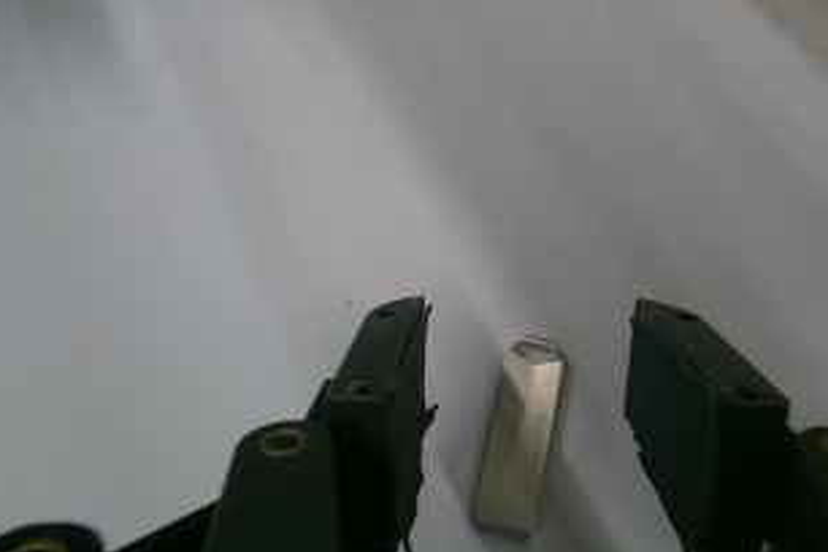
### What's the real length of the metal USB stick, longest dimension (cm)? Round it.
4 cm.

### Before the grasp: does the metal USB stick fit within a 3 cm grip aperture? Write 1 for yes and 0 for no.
1

